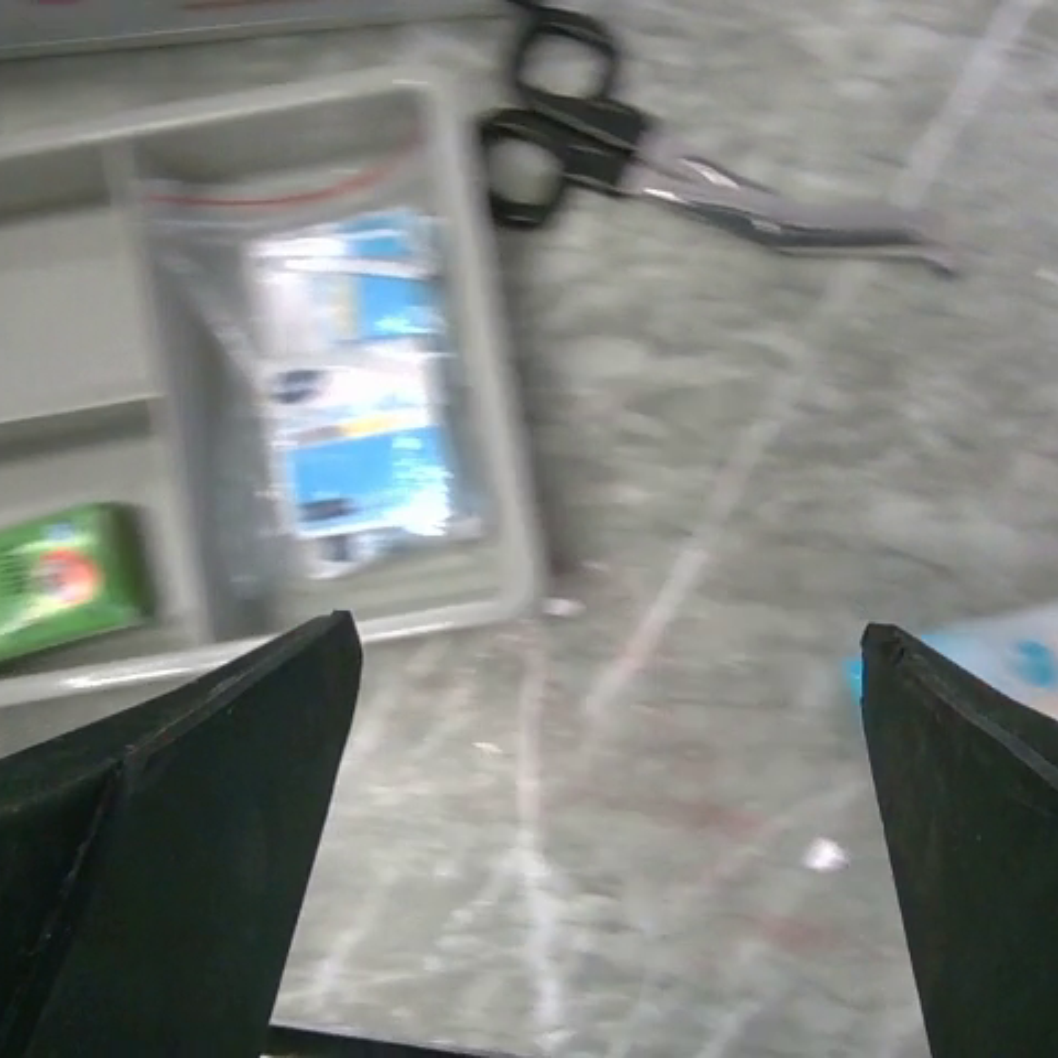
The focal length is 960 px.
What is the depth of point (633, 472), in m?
0.278
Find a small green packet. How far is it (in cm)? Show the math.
Pixel: (34, 585)
Edges: (10, 527), (43, 648)
Size in pixels = sqrt((43 - 10)**2 + (648 - 527)**2) = 125 px
True size ~ 3.4 cm
Depth = focal length * true size / size in pixels = 960 * 3.4 / 125 = 26.1 cm
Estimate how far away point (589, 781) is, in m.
0.279
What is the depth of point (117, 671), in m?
0.244
